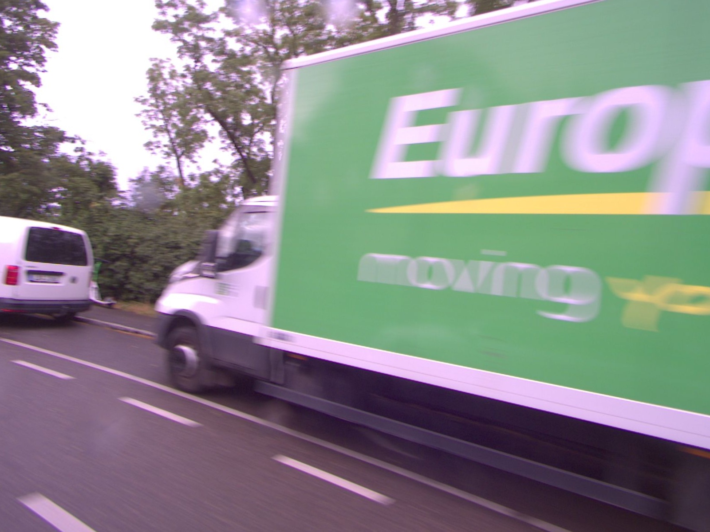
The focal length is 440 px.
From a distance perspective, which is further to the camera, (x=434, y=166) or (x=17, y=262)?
(x=17, y=262)

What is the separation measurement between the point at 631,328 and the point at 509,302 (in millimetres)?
677

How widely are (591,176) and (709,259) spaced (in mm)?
740

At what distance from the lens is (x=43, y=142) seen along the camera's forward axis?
1653 centimetres

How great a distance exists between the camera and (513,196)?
2.85 meters

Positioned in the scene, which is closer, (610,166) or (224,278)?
(610,166)

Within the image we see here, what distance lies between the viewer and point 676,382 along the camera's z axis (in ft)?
7.54

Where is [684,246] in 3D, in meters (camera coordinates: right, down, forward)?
(1.77, -0.10, 2.33)

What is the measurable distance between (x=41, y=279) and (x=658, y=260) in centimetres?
862

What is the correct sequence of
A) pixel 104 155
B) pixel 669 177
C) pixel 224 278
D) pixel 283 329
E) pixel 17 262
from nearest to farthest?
pixel 669 177, pixel 283 329, pixel 224 278, pixel 17 262, pixel 104 155

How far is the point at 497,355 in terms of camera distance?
2.79 metres

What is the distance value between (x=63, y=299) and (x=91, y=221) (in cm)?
518

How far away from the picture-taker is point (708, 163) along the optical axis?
2.31 metres

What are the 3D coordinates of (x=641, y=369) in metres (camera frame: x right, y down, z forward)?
(1.58, 0.55, 2.38)

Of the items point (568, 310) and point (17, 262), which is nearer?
point (568, 310)

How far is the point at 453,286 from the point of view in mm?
3007

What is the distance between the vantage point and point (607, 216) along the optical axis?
8.43ft

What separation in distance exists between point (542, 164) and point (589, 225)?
478 mm

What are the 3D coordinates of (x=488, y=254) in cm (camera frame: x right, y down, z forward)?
(89, -8, 290)

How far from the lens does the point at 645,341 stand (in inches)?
94.2

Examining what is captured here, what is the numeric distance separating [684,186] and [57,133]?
804 inches

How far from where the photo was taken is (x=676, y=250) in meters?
2.36

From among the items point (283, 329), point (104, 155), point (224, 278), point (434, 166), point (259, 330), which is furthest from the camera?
point (104, 155)
